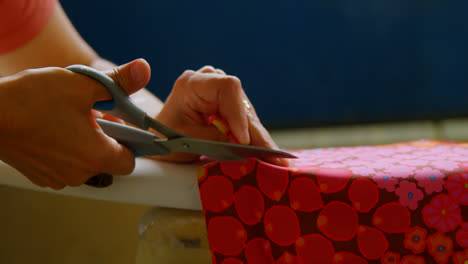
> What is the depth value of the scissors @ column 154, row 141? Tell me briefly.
Approximately 49.4 cm.
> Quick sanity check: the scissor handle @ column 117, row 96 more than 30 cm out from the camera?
yes
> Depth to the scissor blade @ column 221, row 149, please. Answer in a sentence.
It's about 47.7 cm away.
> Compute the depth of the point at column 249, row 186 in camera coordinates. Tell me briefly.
50.1 cm.
